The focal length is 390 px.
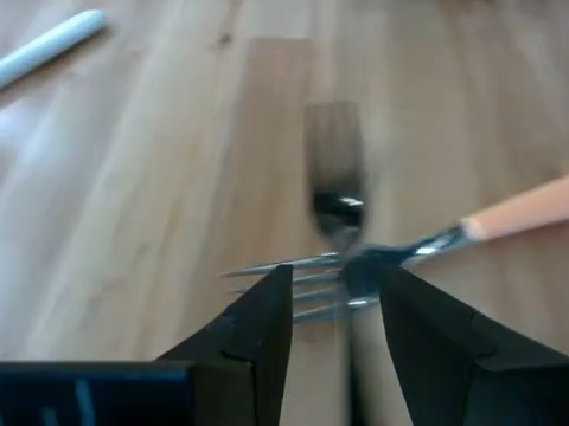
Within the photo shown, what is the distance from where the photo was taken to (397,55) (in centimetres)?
20.5

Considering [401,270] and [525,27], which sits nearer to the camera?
[401,270]

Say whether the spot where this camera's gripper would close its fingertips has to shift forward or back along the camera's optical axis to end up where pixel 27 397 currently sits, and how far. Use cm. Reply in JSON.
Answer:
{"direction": "back", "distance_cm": 7.3}

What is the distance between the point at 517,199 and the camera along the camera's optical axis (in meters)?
0.14

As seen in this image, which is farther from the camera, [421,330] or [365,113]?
[365,113]

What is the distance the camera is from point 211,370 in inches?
1.53

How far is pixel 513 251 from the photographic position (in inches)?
5.56

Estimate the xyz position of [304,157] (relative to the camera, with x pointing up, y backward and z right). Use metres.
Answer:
(0.025, -0.175, 0.009)

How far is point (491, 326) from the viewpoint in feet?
0.22

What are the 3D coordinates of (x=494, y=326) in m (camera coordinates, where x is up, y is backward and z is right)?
(-0.020, -0.067, 0.038)

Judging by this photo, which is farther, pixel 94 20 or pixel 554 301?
pixel 94 20

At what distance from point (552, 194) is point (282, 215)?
0.10 metres

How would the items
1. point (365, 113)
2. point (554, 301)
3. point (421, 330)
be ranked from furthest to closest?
point (365, 113) > point (554, 301) > point (421, 330)

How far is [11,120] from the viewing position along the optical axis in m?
0.21

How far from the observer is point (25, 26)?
0.25 meters

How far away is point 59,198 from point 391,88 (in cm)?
16.6

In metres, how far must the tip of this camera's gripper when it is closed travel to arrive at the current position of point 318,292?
0.03

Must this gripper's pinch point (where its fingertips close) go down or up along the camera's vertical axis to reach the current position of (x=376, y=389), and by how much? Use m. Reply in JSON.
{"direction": "down", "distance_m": 0.037}

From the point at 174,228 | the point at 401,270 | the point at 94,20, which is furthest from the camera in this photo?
the point at 94,20

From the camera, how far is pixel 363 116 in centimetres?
18.4

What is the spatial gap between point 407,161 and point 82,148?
0.508ft

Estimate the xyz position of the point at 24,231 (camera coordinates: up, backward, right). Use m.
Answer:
(-0.008, -0.170, -0.112)

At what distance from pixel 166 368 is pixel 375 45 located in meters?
0.21

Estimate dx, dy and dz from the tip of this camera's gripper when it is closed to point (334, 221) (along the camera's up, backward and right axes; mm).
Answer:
(17, -46, 4)

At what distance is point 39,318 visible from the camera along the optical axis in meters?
0.15

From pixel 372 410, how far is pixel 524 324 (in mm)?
60

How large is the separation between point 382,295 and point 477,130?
11.3 centimetres
